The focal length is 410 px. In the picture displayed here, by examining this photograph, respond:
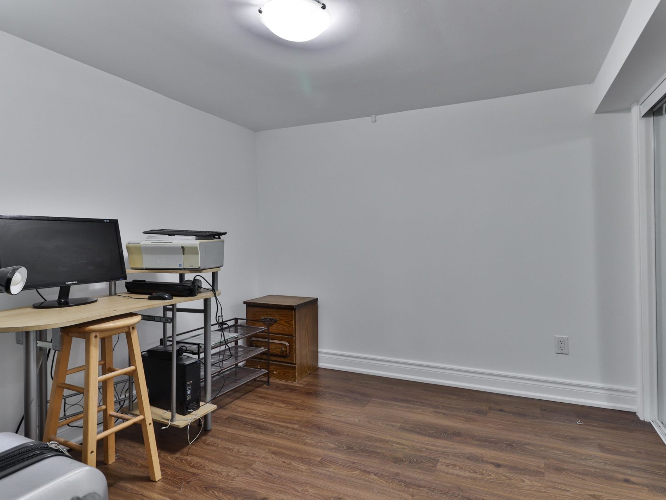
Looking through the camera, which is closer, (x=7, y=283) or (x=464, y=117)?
(x=7, y=283)

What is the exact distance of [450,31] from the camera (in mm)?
2047

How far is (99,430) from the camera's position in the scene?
2445mm

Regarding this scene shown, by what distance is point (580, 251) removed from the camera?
274 centimetres

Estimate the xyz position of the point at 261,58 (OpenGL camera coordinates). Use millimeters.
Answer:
(-405, 1093, -2339)

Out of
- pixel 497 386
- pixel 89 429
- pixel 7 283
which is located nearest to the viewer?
pixel 7 283

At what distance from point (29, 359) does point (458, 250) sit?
267cm

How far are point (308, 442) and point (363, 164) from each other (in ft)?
7.15

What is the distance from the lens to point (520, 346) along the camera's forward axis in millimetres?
2930

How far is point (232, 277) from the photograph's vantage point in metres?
3.57

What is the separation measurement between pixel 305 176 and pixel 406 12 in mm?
1959

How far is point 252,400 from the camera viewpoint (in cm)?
291

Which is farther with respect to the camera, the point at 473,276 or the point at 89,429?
the point at 473,276

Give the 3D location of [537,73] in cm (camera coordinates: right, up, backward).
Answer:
(129, 111, -252)

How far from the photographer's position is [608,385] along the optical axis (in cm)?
267

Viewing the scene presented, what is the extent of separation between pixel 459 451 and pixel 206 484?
129 cm

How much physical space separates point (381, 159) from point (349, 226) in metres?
0.62

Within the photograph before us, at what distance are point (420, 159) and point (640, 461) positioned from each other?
7.65 ft

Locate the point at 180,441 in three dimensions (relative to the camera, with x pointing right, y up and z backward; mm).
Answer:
(-860, -1082, -2329)

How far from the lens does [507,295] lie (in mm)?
2961

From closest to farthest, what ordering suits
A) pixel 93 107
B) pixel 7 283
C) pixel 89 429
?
pixel 7 283 < pixel 89 429 < pixel 93 107

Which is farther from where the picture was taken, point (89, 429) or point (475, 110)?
point (475, 110)

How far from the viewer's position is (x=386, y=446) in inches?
88.6
